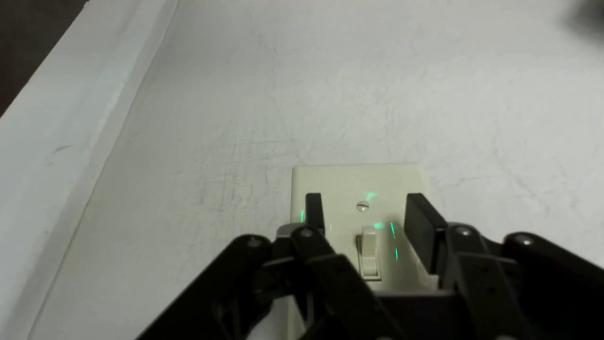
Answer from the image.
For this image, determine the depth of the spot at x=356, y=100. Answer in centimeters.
Around 25.0cm.
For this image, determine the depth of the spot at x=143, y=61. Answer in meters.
0.275m, roughly.
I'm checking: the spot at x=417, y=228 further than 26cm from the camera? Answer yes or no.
no
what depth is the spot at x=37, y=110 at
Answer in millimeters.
Approximately 243mm.
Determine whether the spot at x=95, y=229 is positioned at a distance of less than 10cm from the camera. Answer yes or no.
no
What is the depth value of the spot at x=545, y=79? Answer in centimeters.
Around 25.4cm.
